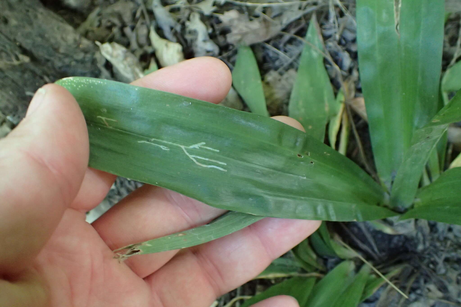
how wide would u say the broad strap-shaped leaf located at column 221, row 155 is -> ~3.8cm
Estimate depth: the broad strap-shaped leaf located at column 221, row 155. -> ~14.9cm
I'm curious how long the broad strap-shaped leaf located at column 221, row 155 is. -> ~14.0cm
